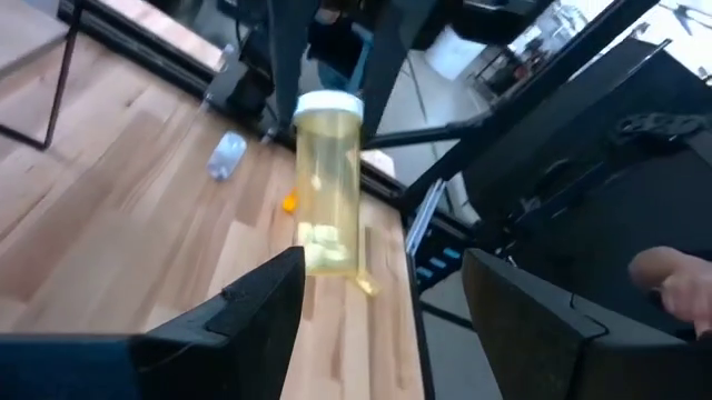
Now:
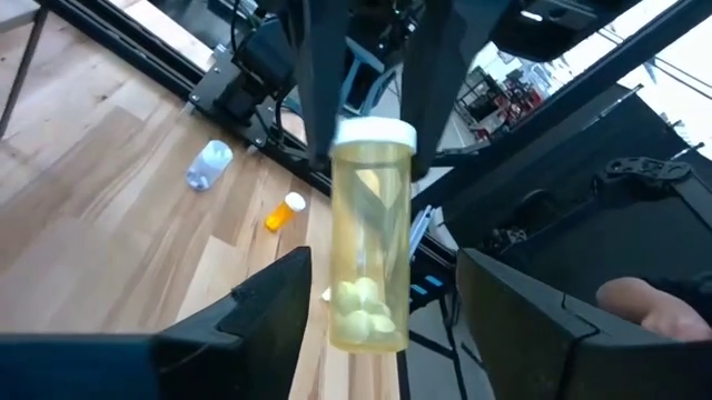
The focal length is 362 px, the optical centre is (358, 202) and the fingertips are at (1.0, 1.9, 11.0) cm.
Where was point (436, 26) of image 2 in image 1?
[373, 15]
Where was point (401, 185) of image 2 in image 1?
[351, 150]
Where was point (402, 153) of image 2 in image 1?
[350, 120]
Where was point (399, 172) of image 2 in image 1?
[349, 138]
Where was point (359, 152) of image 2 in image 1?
[314, 122]
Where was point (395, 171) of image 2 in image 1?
[345, 137]
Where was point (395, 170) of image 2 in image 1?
[345, 136]
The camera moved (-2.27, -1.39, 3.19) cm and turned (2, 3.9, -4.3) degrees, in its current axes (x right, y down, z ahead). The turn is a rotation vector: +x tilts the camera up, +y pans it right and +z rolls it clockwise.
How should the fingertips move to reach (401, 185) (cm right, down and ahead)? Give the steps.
In image 1: (351, 150)
Lens distortion: small
Without the rotation = (351, 150) rotated by (-2, -3.9, 4.3) degrees = (330, 161)
Shift in x = 330 - 401 = -71 px
Pixels from centre = 330 - 358 = -28 px
Depth = (focal length × move right - pixels from centre × move ahead) / shift = (362 × (-2.27) - (-28) × 3.19) / (-71) = (-821.74 - (-89.32)) / (-71) = -732.42 / (-71) = 10.3 cm
Right of the camera = (x - centre x) × depth / focal length = (401 - 358) × 10.3 / 362 = 1.2 cm
Down from the camera = (y - centre y) × depth / focal length = (185 - 202) × 10.3 / 362 = -0.5 cm
From the fingertips = (right, down, depth) - fingertips = (1.2, -0.5, 10.3) - (1.0, 1.9, 11.0) = (0.2, -2.4, -0.7) cm
If I closed now, would that point be between the fingertips? no
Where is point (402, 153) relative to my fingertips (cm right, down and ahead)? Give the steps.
In image 1: (350, 120)
Lens distortion: small
Without the rotation = (350, 120) rotated by (-2, -3.9, 4.3) degrees = (331, 132)
Shift in x = 331 - 402 = -71 px
Pixels from centre = 331 - 358 = -27 px
Depth = (focal length × move right - pixels from centre × move ahead) / shift = (362 × (-2.27) - (-27) × 3.19) / (-71) = (-821.74 - (-86.13)) / (-71) = -735.61 / (-71) = 10.4 cm
Right of the camera = (x - centre x) × depth / focal length = (402 - 358) × 10.4 / 362 = 1.3 cm
Down from the camera = (y - centre y) × depth / focal length = (153 - 202) × 10.4 / 362 = -1.4 cm
From the fingertips = (right, down, depth) - fingertips = (1.3, -1.4, 10.4) - (1.0, 1.9, 11.0) = (0.3, -3.3, -0.6) cm
If I closed now, would that point be between the fingertips? no
